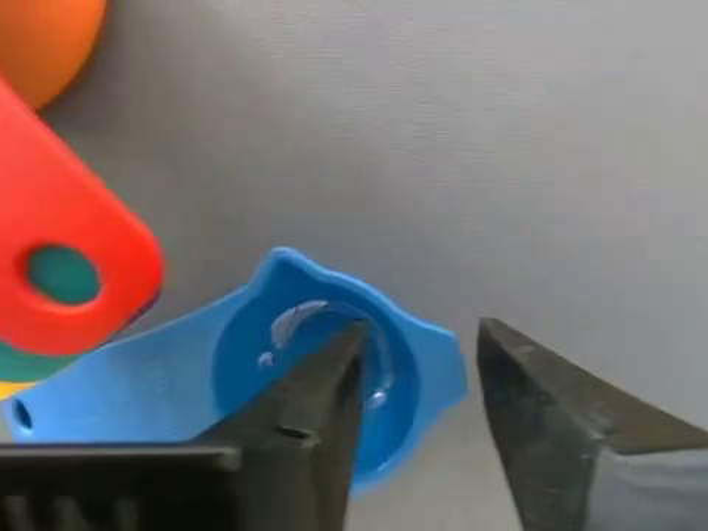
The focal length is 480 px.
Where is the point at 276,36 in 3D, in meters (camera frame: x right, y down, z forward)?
(-0.021, -0.064, 0.135)

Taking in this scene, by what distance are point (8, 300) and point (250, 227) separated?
70 mm

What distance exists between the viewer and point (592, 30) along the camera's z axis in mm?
120

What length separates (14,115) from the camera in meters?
0.076

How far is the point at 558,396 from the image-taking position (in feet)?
0.219

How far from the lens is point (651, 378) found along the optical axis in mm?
128

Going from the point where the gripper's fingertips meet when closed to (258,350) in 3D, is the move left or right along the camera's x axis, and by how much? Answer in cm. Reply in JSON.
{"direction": "left", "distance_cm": 4.2}

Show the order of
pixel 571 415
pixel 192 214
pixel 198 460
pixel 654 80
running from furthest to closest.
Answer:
pixel 192 214
pixel 654 80
pixel 571 415
pixel 198 460

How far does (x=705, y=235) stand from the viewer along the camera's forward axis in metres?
0.121

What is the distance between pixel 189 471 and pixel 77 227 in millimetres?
60

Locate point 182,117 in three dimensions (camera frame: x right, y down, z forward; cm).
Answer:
(-5.0, -4.3, 14.2)

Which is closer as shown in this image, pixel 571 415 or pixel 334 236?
pixel 571 415

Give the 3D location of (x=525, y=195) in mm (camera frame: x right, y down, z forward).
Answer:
(47, -19, 128)

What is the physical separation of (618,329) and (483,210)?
5.1cm

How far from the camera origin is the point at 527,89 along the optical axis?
4.92 inches

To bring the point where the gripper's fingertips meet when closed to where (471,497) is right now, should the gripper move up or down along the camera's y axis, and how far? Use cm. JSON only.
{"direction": "down", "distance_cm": 5.2}

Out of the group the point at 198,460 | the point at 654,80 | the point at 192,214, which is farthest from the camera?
the point at 192,214

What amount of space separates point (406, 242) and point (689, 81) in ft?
0.281

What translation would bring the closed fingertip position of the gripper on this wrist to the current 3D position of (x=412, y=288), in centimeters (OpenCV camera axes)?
(-0.2, -1.2, 2.9)

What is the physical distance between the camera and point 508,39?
0.408 ft

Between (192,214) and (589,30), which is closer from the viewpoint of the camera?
(589,30)

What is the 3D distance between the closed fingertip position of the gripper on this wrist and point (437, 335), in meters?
0.003

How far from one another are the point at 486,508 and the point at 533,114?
0.380 feet

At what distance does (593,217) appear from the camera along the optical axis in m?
0.126

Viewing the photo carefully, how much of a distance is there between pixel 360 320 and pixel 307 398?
0.133 ft

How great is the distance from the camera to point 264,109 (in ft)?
0.453

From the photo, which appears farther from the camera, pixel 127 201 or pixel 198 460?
pixel 127 201
